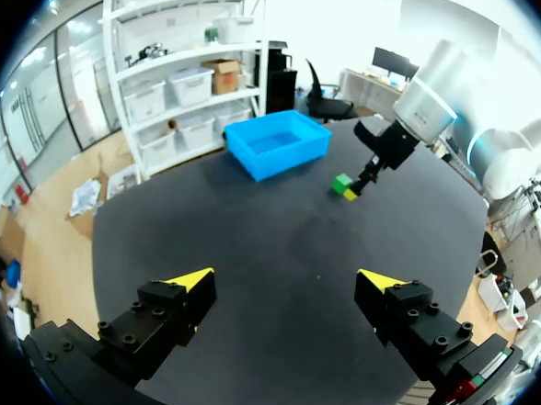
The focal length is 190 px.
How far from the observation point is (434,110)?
188 mm

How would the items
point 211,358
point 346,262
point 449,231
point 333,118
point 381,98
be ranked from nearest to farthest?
point 211,358, point 346,262, point 449,231, point 333,118, point 381,98

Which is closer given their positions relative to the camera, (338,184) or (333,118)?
(338,184)

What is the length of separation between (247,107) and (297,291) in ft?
5.391

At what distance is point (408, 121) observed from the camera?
22.9 centimetres

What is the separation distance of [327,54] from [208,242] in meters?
2.637

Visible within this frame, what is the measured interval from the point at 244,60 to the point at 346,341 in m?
2.082

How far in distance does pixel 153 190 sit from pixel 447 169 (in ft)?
3.369

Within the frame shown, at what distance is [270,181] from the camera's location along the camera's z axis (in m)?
0.436

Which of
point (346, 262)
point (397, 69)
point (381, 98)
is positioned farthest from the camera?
point (381, 98)

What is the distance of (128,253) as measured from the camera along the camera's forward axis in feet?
0.956

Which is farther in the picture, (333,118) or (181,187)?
(333,118)

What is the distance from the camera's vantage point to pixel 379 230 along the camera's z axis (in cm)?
35.3

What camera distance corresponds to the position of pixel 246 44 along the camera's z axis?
1.091 metres

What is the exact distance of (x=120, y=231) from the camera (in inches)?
12.61

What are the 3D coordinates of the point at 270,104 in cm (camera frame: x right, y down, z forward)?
(-0.9, -95.1, 171.0)

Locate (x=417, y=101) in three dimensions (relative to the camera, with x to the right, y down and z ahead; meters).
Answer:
(0.221, -0.157, 0.203)

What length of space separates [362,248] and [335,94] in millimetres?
2153

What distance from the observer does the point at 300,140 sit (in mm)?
559

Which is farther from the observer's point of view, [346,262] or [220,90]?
[220,90]

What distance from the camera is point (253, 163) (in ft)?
1.307

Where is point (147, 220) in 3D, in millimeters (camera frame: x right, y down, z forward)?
(-258, 38, 347)

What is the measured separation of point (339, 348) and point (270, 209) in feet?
0.919
